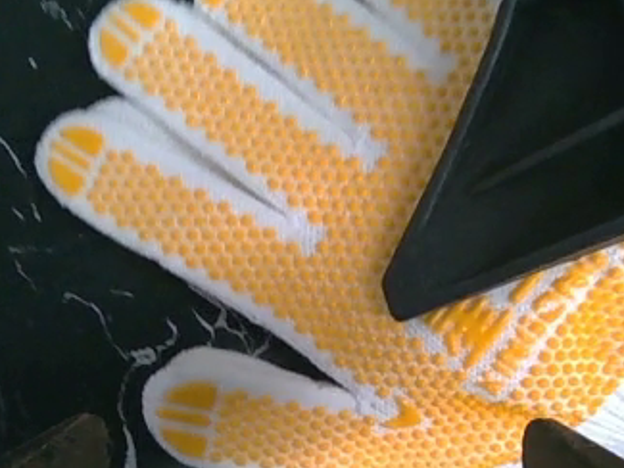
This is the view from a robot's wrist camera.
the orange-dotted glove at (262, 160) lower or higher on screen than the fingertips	higher
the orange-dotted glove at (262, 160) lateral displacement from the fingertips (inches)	0.6 left
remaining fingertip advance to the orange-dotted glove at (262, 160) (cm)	8.5
